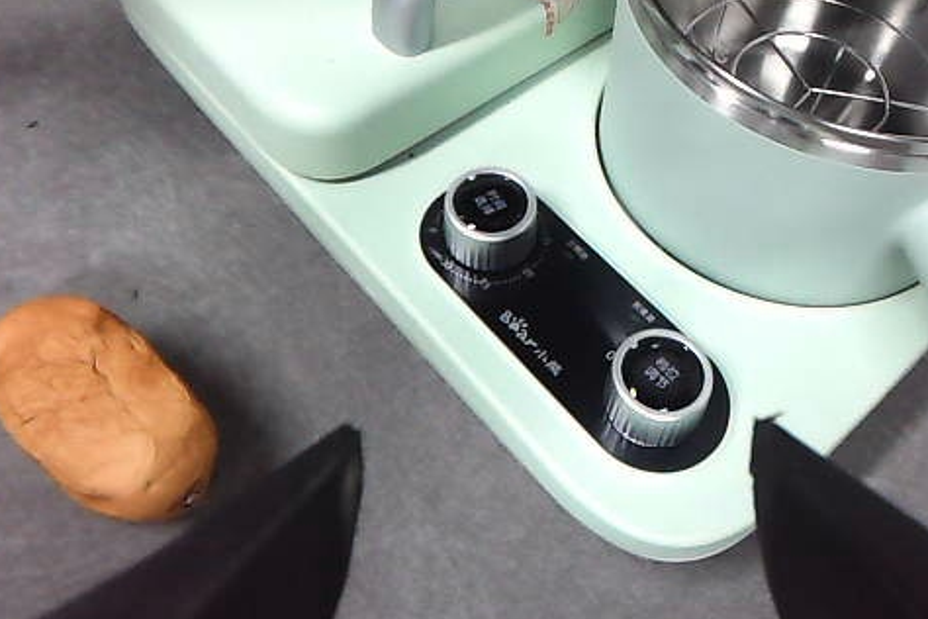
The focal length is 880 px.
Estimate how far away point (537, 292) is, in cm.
31.5
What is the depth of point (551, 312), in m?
0.311
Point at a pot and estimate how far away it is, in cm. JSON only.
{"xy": [819, 124], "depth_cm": 25.3}
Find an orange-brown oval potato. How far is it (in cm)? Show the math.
Location: (83, 394)
Opposite edges: (6, 316), (193, 503)
Apparent size = √((193 - 6)² + (503 - 316)²) = 264 px
True size ≈ 9.3 cm
Depth = focal length · true size / apparent size = 880 · 9.3 / 264 = 31.0 cm
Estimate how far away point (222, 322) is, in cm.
36.1
